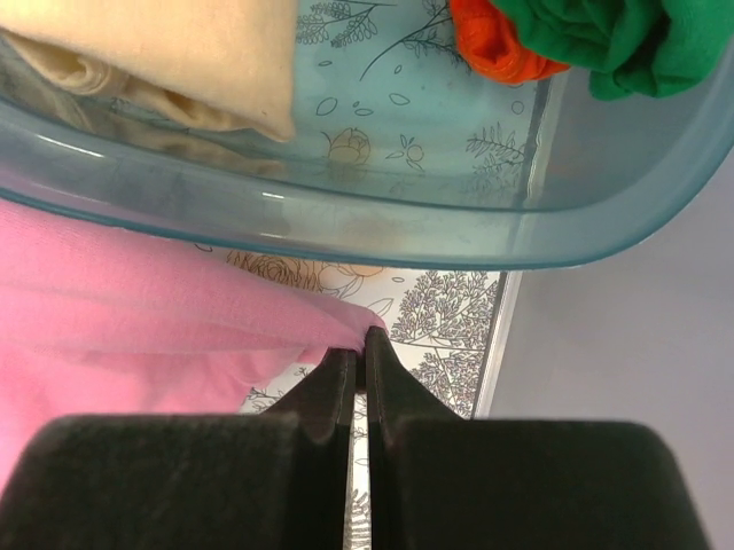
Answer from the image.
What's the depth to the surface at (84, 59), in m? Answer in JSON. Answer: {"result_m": 0.107}
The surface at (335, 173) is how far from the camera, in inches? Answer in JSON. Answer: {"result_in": 7.2}
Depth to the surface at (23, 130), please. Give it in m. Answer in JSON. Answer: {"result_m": 0.082}
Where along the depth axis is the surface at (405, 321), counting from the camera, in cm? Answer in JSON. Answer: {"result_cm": 21.3}
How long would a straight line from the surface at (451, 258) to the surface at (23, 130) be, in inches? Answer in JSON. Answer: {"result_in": 3.7}
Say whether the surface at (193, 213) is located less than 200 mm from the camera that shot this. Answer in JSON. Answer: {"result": true}
